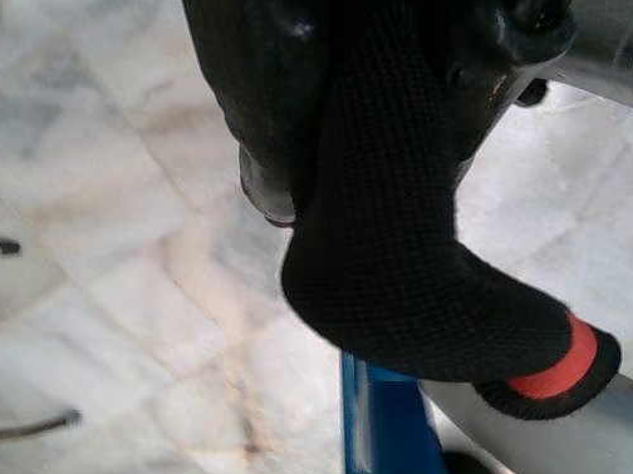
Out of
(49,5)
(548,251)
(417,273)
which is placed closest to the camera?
(417,273)

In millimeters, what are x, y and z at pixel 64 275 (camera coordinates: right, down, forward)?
(-441, 67, 884)

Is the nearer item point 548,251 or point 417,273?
point 417,273

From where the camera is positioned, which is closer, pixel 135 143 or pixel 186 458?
pixel 135 143

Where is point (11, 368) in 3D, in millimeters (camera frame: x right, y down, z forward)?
(-563, 243, 935)

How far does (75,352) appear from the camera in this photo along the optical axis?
0.928 metres

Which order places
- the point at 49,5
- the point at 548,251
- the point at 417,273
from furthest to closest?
the point at 548,251 → the point at 49,5 → the point at 417,273

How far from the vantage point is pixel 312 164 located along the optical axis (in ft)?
0.213

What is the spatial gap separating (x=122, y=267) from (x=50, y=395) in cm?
30.4

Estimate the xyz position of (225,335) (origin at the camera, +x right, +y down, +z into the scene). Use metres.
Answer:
(-0.167, 0.180, 0.926)

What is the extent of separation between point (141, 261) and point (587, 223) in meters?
0.791

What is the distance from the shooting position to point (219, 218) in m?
0.862

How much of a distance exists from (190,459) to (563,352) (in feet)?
3.539

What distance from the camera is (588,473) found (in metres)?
0.249

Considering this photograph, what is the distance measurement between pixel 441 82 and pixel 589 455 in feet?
0.835

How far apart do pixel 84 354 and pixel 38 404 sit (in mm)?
148

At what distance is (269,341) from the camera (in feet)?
3.055

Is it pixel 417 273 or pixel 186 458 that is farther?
pixel 186 458

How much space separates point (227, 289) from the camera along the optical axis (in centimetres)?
89.9

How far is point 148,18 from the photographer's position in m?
0.764

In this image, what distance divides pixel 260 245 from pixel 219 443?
0.428m

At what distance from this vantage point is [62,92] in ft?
2.616

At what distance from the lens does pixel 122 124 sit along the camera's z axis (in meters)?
0.813
